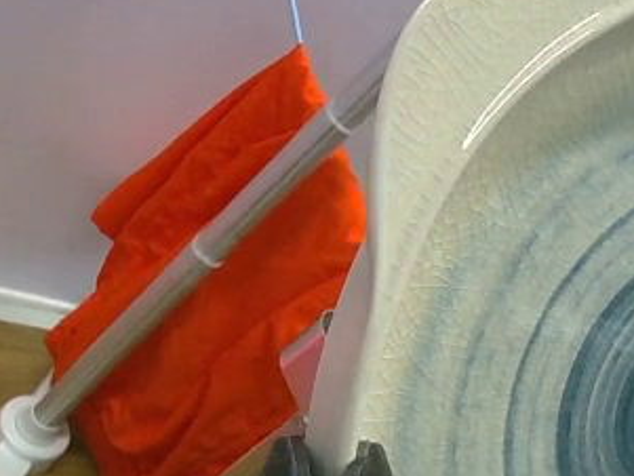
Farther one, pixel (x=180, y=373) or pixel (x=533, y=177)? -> pixel (x=180, y=373)
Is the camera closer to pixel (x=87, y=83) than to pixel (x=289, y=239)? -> no
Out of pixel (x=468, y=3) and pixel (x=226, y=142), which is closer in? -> pixel (x=468, y=3)
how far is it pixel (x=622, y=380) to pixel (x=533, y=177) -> 2.2 in
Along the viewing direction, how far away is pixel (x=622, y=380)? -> 6.8 in
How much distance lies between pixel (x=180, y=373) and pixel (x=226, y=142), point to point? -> 6.4 in
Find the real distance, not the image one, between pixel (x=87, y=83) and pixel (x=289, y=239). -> 8.0 in
